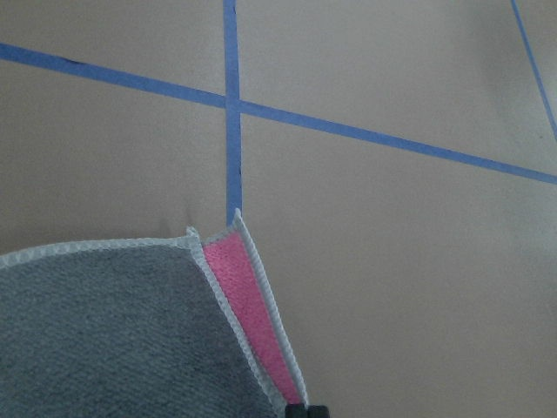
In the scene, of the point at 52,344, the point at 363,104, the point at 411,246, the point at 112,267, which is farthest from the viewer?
the point at 363,104

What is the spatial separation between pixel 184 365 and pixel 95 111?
14.6cm

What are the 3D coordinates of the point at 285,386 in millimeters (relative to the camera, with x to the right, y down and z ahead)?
(3, 81, 187)

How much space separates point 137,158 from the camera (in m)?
0.228

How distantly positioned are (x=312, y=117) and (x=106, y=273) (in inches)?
7.06

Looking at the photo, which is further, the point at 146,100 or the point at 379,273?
the point at 379,273

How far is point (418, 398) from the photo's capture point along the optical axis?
0.848ft

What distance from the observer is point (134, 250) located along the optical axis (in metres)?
0.200

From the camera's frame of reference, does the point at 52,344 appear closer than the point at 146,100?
Yes

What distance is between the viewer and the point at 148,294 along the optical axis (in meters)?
0.196

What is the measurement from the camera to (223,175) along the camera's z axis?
24.9 cm

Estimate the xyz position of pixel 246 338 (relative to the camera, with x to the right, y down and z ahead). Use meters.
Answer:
(-0.016, 0.063, 0.201)

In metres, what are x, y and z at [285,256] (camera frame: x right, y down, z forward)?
(0.004, 0.028, 0.248)

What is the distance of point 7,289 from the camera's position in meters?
0.173

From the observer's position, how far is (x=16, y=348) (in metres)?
0.167

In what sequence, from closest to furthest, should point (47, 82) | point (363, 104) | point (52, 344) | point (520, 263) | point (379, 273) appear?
point (52, 344)
point (47, 82)
point (379, 273)
point (363, 104)
point (520, 263)

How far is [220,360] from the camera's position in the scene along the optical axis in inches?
7.68

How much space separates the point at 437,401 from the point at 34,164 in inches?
10.96

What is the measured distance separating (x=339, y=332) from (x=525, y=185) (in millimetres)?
272

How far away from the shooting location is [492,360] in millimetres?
299

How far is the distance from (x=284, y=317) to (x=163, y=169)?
110mm

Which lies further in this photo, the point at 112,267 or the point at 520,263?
the point at 520,263

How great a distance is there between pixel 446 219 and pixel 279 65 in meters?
0.179
